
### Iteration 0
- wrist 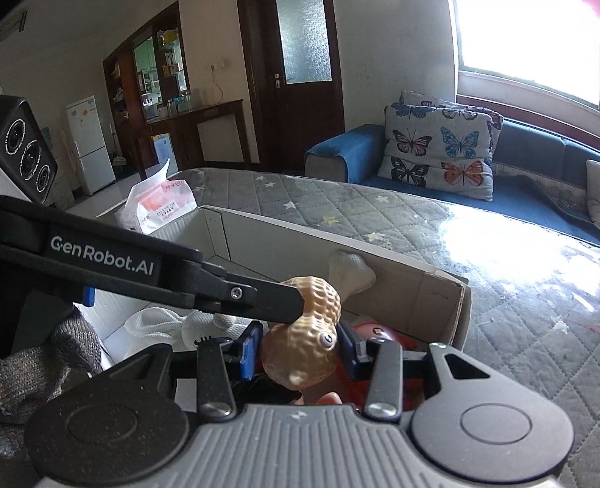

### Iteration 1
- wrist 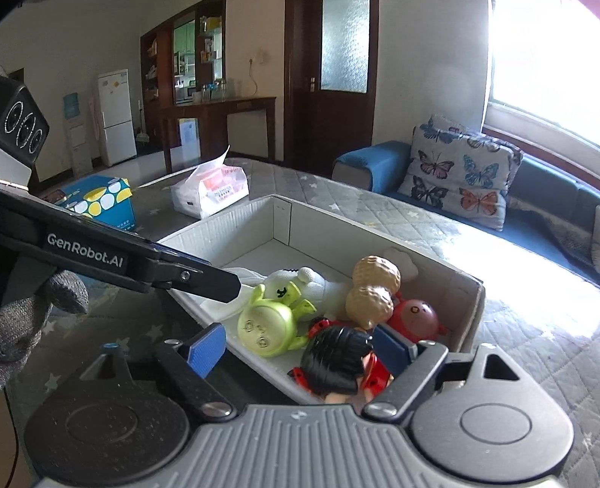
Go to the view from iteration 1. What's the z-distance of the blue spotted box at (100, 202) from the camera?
roughly 13.9 inches

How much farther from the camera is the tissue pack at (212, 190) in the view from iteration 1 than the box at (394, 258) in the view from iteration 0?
10.2 inches

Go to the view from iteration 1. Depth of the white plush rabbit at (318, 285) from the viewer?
roughly 9.9 inches

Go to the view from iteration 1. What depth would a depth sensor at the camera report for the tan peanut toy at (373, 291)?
roughly 9.1 inches

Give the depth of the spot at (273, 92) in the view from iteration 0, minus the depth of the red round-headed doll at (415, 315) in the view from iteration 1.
89.0 inches

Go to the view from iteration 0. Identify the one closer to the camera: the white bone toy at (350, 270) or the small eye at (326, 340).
the small eye

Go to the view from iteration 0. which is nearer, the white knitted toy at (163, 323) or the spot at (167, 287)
the spot at (167, 287)

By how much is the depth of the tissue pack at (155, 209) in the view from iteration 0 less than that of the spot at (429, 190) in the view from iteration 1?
40.2 inches

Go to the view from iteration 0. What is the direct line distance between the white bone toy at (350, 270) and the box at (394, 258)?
roughly 1.3 inches

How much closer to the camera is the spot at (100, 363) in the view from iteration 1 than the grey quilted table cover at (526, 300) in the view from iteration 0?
6.5 inches

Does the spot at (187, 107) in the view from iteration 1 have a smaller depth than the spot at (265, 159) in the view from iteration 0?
yep

